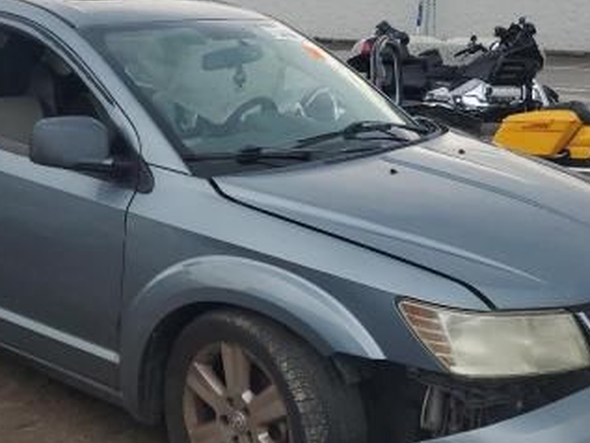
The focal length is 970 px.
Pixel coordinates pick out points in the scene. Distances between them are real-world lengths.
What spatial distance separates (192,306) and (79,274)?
1.69 ft

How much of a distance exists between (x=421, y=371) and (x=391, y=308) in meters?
0.19

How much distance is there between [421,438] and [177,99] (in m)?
1.46

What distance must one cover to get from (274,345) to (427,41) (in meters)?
11.7

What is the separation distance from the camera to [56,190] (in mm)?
3406

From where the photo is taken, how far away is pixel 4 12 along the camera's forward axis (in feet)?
12.4

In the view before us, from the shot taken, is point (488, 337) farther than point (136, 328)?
No

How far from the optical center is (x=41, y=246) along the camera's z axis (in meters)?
3.46

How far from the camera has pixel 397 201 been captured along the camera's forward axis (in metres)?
3.05

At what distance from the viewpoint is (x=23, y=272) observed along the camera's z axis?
139 inches

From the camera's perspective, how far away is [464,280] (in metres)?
2.67

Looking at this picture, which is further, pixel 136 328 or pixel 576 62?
pixel 576 62

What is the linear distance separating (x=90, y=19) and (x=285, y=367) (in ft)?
5.34

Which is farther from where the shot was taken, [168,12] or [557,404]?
[168,12]

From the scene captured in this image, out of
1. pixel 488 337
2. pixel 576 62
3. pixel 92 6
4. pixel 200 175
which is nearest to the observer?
pixel 488 337

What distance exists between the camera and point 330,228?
2870 mm

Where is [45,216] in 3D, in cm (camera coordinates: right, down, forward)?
(-90, -2, 343)

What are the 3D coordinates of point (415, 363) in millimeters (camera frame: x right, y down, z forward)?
(323, 383, 2630)

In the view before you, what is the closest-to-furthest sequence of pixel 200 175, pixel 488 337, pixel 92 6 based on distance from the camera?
pixel 488 337, pixel 200 175, pixel 92 6

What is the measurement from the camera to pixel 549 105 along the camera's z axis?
9048 mm

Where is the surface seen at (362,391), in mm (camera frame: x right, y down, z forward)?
(196, 501, 2861)

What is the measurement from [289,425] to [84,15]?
178cm

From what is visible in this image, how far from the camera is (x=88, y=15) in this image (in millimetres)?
3661
